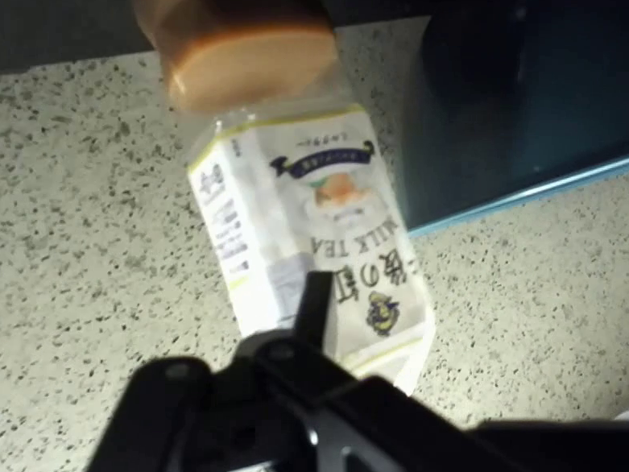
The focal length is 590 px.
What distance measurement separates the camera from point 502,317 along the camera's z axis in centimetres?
41.7

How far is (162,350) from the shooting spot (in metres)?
0.348

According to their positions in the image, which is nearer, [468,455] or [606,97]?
[468,455]

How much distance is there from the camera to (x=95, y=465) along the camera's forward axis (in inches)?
3.52

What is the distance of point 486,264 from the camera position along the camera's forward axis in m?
0.422

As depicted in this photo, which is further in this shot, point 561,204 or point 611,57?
point 561,204

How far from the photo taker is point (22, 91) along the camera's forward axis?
0.355 metres

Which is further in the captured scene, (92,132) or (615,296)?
(615,296)

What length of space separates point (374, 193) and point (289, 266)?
0.041 metres

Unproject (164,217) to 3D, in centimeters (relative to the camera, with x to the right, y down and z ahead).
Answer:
(-8.7, -1.1, 36.2)

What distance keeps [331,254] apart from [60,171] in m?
0.216

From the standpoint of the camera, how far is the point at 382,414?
89 mm

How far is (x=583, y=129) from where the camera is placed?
17.5 centimetres

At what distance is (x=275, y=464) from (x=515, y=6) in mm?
179

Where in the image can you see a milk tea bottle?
(303,200)

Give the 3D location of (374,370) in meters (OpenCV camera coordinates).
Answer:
(0.020, 0.045, 0.199)

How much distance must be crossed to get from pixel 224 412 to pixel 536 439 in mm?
57

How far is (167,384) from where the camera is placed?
0.106 metres
